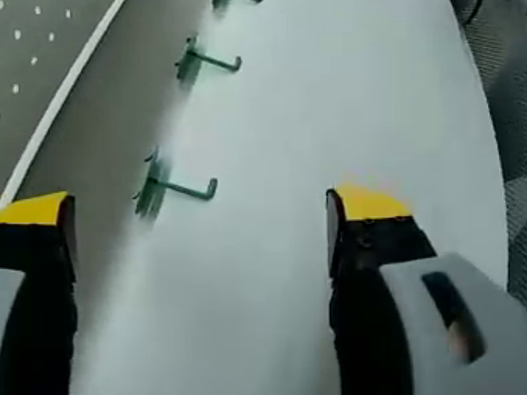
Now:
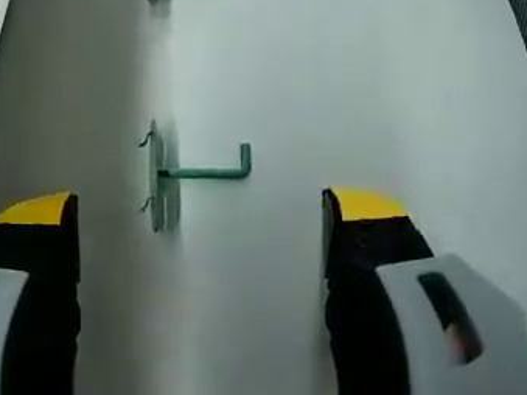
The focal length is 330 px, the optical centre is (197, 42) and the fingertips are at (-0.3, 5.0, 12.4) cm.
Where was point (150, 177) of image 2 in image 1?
[144, 180]
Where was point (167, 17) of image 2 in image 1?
[188, 93]
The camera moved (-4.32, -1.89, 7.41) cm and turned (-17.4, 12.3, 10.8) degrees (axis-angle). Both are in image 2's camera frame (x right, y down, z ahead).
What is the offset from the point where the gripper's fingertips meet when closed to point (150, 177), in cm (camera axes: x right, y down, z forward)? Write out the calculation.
Same point in image 1: (144, 180)
Lens distortion: too large to triangulate
Depth ≈ 12.8 cm
Right of the camera ≈ -2.0 cm
Down from the camera ≈ 5.6 cm
Offset = (right, down, depth) − fingertips = (-2.0, 5.6, 12.8) − (-0.3, 5.0, 12.4) = (-1.7, 0.6, 0.4) cm
Between the fingers? yes
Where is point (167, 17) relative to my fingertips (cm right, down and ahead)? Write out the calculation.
Same point in image 1: (188, 93)
Lens distortion: small
Corrected for the turn = (188, 93) rotated by (17.4, -12.3, -10.8) degrees = (116, 0)
Shift in x = 116 − 167 = -51 px
Pixels from centre = 116 − 197 = -81 px
Depth = (focal length × move right − pixels from centre × move ahead) / shift = (330 × (-4.32) − (-81) × 7.41) / (-51) = (-1425.6 − (-600.21)) / (-51) = -825.39 / (-51) = 16.2 cm
Right of the camera = (x − centre x) × depth / focal length = (167 − 197) × 16.2 / 330 = -1.5 cm
Down from the camera = (y − centre y) × depth / focal length = (17 − 42) × 16.2 / 330 = -1.2 cm
Offset = (right, down, depth) − fingertips = (-1.5, -1.2, 16.2) − (-0.3, 5.0, 12.4) = (-1.2, -6.2, 3.8) cm
Between the fingers? no
